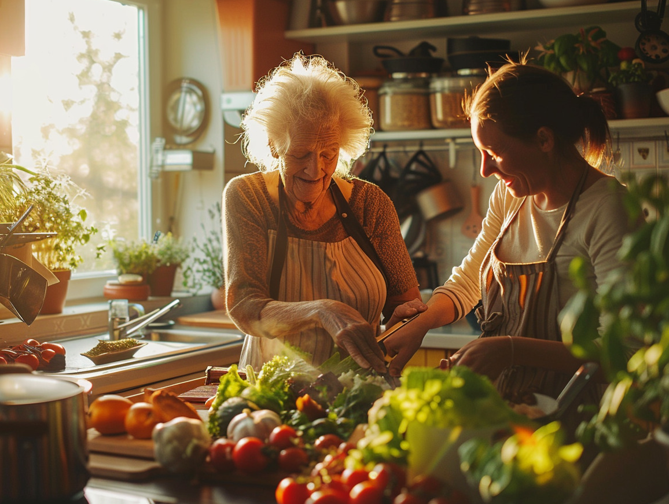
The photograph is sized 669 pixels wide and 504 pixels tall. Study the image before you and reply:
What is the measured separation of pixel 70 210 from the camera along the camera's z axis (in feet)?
9.30

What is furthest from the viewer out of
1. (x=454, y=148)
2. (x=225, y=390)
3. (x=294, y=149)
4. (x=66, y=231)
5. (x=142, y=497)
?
(x=454, y=148)

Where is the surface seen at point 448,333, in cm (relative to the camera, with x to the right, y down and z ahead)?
(44, 31, 288)

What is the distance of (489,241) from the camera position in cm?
188

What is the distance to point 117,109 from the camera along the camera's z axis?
3.43m

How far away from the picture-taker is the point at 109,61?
3.38m

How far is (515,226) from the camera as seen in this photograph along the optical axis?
1.73 meters

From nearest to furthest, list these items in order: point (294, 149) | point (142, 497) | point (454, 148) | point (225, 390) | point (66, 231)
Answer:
1. point (142, 497)
2. point (225, 390)
3. point (294, 149)
4. point (66, 231)
5. point (454, 148)

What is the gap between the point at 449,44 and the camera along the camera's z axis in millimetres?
3138

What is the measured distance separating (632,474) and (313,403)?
51 cm

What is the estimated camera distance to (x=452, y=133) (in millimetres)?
3115

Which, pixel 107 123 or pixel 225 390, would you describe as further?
pixel 107 123

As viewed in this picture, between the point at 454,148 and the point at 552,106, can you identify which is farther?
the point at 454,148

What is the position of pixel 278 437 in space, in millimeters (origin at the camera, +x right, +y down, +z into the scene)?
(-86, 283, 1137)

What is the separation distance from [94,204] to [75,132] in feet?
1.06

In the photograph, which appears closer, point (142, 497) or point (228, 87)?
point (142, 497)

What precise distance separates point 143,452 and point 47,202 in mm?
1673

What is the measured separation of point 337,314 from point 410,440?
2.19ft

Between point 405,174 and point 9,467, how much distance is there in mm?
2588

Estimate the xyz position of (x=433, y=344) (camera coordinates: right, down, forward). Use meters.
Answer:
(0.38, 0.35, 2.86)

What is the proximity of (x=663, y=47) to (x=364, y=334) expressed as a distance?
200cm

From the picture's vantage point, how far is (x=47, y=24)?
10.1 feet

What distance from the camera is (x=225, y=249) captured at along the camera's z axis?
1876mm
